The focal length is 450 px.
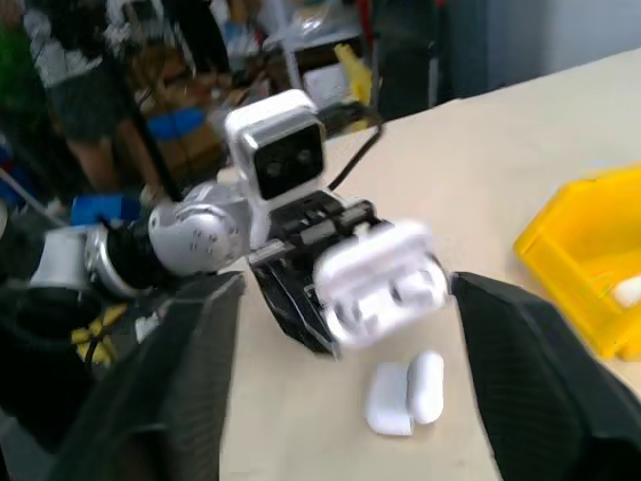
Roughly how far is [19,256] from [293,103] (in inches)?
8.81

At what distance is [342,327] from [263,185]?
10.4 centimetres

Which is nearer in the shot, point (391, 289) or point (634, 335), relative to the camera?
point (391, 289)

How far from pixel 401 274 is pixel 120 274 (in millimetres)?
226

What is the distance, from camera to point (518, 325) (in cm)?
7.2

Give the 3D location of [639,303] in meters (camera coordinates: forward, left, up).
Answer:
(0.262, -0.186, -0.037)

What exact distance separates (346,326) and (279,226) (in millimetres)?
87

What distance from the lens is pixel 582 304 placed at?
0.979 ft

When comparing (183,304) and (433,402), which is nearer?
(183,304)

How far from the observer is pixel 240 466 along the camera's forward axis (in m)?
0.306

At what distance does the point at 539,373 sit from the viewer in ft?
0.212

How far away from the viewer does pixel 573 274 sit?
0.306 meters

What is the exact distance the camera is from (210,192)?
12.60 inches

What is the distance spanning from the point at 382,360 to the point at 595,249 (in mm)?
187

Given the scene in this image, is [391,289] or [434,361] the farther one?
[434,361]

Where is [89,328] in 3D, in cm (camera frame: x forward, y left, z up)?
(33.3, 17.2, -6.6)

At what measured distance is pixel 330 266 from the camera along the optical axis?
6.94 inches

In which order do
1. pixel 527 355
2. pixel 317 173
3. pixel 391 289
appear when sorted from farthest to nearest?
pixel 317 173 > pixel 391 289 > pixel 527 355

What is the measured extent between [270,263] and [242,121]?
7.9cm

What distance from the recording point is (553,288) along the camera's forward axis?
1.067ft

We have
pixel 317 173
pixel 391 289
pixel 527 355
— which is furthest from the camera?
pixel 317 173

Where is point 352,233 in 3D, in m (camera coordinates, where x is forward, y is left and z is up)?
(0.256, -0.018, 0.004)

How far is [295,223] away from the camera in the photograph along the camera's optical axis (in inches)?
9.75
